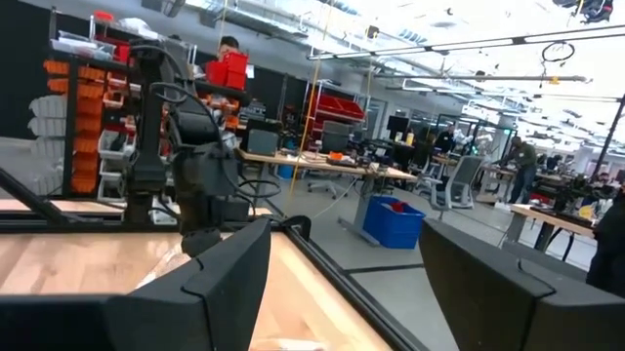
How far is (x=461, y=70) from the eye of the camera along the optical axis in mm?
5463

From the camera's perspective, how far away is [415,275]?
2.682m

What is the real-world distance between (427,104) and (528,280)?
6.174 m

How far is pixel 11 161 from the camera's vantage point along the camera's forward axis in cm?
297.6

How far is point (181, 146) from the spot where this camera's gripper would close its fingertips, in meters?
0.407

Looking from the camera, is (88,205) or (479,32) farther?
(479,32)

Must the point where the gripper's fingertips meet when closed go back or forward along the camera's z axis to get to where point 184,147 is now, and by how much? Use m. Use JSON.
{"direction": "forward", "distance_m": 0.346}

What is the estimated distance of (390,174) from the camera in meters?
2.956

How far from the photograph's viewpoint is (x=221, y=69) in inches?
87.38

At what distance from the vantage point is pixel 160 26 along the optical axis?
450.3 cm

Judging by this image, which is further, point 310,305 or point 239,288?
point 310,305

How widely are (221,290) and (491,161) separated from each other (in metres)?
6.114

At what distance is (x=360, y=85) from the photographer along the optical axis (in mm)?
5780

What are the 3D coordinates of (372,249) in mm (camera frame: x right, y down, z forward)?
(561, 688, 3013)

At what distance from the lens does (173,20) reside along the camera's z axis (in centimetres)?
460.6

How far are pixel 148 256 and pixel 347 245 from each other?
2510 millimetres

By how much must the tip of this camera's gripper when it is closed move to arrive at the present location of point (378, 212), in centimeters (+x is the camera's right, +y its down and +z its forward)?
(64.1, 33.4, 307.9)

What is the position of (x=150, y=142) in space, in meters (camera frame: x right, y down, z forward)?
(-0.341, -0.072, 0.656)

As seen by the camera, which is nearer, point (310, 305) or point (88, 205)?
point (310, 305)

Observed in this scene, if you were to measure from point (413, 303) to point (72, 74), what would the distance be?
281.7cm

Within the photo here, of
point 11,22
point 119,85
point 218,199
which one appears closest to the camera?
point 218,199

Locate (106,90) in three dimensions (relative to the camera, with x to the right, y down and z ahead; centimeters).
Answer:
(-137.8, -58.1, 207.6)

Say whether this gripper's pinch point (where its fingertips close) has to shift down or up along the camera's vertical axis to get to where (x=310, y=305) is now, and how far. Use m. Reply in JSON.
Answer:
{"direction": "down", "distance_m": 0.216}

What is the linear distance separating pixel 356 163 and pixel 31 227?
2.577 m

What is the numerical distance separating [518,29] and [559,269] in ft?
11.276

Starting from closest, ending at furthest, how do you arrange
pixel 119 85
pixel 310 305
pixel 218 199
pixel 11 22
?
pixel 218 199, pixel 310 305, pixel 119 85, pixel 11 22

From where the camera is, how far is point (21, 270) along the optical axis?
1.615 ft
